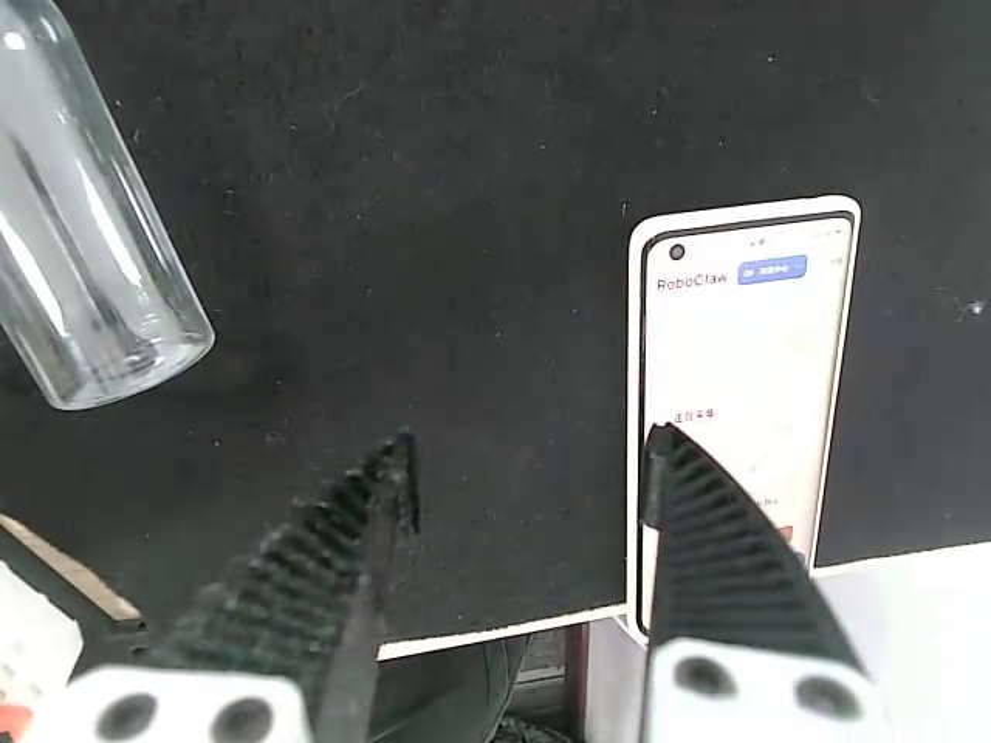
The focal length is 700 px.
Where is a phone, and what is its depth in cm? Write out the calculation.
Position in the image: (744, 403)
Edge pixels: (628, 414), (834, 415)
Apparent size = sqrt((834 - 628)**2 + (415 - 414)**2) = 206 px
True size ~ 7.3 cm
Depth = focal length * true size / apparent size = 700 * 7.3 / 206 = 24.8 cm
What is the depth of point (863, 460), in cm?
25.4
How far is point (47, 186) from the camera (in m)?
0.15
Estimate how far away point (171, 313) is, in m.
0.17
